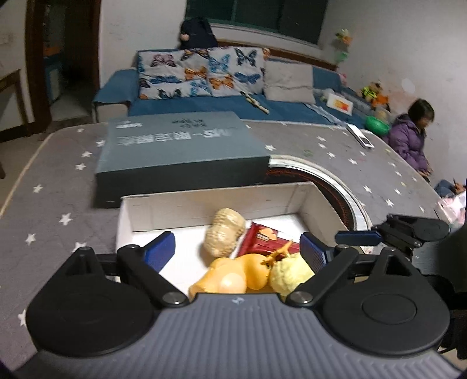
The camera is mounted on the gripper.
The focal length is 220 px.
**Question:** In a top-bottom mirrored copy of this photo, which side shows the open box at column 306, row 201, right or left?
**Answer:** right

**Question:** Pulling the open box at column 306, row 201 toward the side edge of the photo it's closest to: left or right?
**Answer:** right

